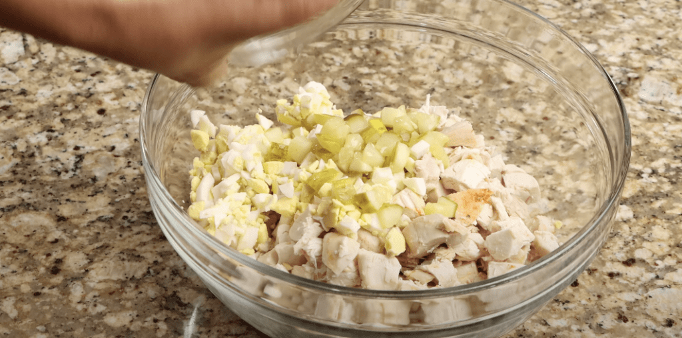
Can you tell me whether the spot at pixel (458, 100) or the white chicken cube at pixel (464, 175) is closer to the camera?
white chicken cube at pixel (464, 175)
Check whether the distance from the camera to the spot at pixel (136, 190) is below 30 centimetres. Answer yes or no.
no
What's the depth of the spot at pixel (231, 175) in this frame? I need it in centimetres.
40.0
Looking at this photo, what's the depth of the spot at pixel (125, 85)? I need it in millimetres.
499
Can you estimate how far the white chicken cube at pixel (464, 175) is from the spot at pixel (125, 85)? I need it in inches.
8.6
